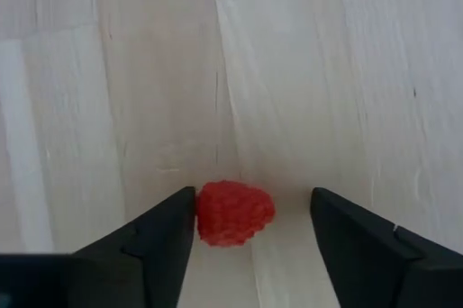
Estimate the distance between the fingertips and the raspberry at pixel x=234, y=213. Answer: 1.6 cm, roughly.
